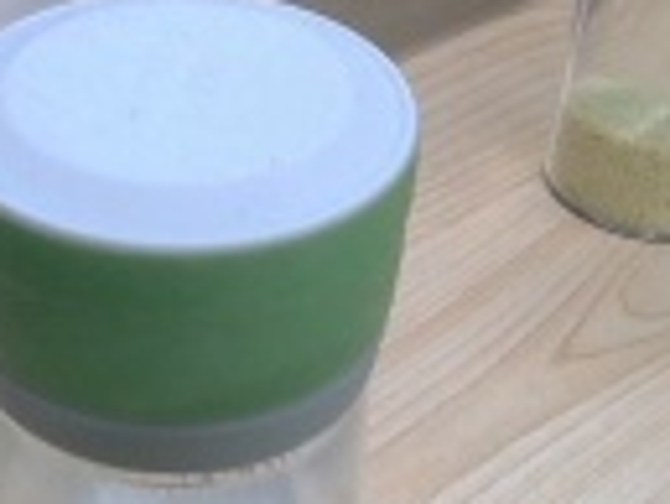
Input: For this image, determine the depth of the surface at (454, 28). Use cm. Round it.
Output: Around 51 centimeters.
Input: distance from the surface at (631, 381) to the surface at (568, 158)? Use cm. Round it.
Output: The distance is about 9 centimeters.
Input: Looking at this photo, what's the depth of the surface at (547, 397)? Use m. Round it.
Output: 0.34 meters or so.
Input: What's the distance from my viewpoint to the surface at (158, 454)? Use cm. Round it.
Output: Roughly 15 centimeters from the viewpoint.
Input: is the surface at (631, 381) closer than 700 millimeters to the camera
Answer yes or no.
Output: Yes.
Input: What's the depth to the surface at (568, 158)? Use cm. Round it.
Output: 40 centimeters from the camera.
